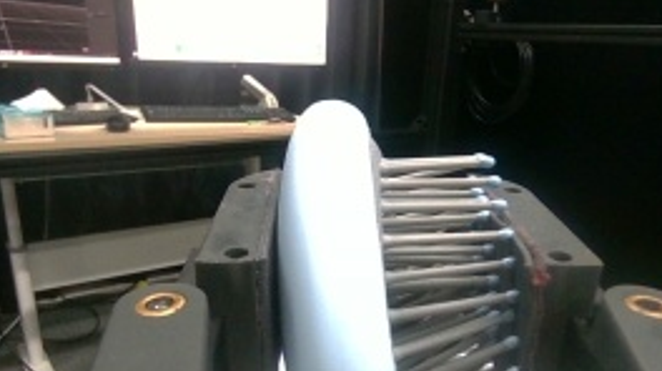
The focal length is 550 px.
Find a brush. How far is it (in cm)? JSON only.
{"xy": [359, 337], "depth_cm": 7.9}
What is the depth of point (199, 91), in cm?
180.3
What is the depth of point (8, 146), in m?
1.077
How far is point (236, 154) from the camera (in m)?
1.262
